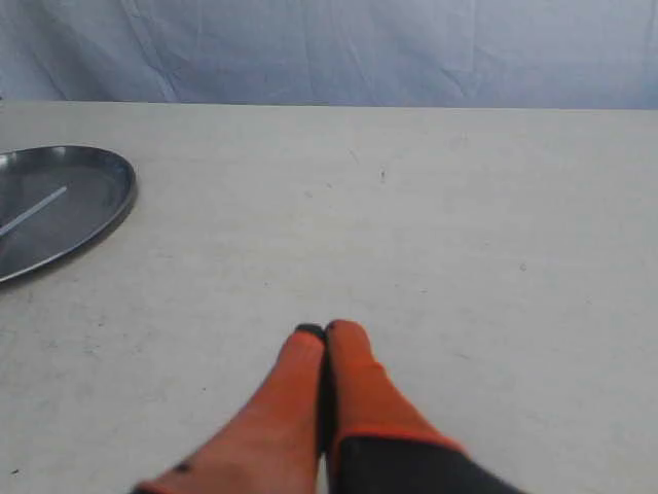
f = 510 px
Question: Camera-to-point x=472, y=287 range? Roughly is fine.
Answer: 373 mm

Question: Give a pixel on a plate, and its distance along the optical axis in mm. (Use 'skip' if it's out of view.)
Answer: x=98, y=220, 488 mm

